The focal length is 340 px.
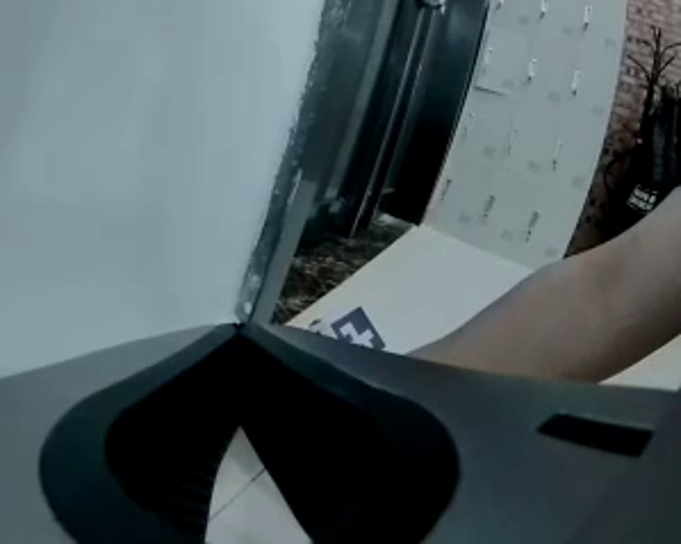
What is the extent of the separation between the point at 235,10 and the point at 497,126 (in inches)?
84.56

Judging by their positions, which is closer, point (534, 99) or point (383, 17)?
point (383, 17)

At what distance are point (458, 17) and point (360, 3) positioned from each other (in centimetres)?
201.7

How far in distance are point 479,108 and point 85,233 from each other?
7.481 ft

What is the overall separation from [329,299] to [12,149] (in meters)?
0.784

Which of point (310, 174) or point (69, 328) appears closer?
point (69, 328)

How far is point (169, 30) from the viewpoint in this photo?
17.0 centimetres

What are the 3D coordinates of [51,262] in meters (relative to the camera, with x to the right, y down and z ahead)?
(-0.189, 0.009, 0.185)

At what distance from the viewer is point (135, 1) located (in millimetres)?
136

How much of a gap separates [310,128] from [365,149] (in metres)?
0.992

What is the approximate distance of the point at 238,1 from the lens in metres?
0.208

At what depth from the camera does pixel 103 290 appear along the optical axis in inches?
9.52

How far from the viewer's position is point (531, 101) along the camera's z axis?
6.129 feet

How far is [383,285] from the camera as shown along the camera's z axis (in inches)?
43.14

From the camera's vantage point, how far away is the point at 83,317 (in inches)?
9.26

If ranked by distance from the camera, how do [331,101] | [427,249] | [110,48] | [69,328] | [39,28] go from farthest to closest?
[427,249], [331,101], [69,328], [110,48], [39,28]

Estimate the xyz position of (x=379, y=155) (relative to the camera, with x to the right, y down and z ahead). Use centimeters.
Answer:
(16.3, -43.8, 131.2)

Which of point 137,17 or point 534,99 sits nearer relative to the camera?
point 137,17

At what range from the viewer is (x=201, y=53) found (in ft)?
0.675

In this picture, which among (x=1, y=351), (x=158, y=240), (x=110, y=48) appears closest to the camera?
(x=110, y=48)

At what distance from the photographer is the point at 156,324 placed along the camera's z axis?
330 millimetres

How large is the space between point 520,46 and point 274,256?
223.5 cm

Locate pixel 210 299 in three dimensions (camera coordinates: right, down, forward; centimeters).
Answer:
(-15.1, 3.9, 40.6)
